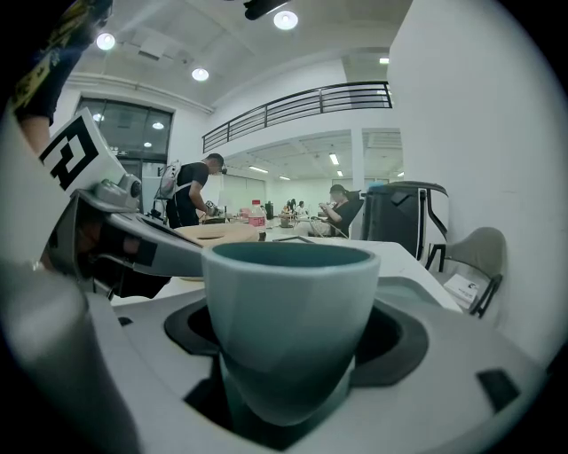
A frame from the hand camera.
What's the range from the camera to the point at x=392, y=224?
35.3 inches from the camera.
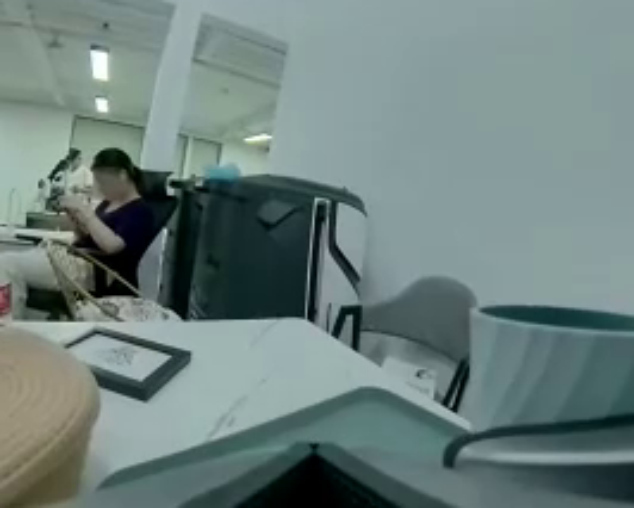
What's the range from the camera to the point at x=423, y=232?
59.1 inches from the camera.
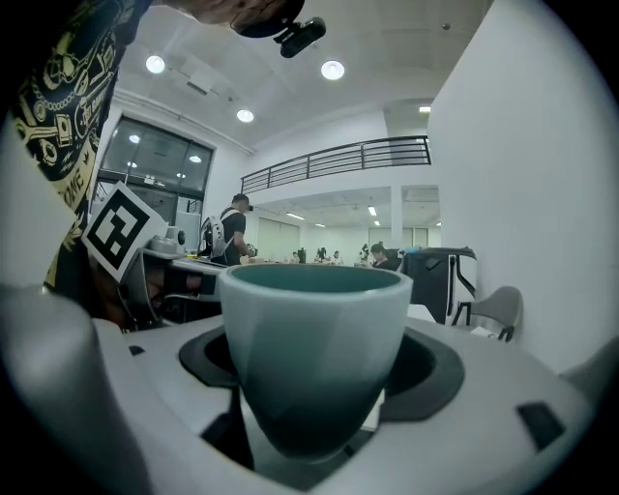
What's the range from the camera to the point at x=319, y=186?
139.8 inches from the camera.
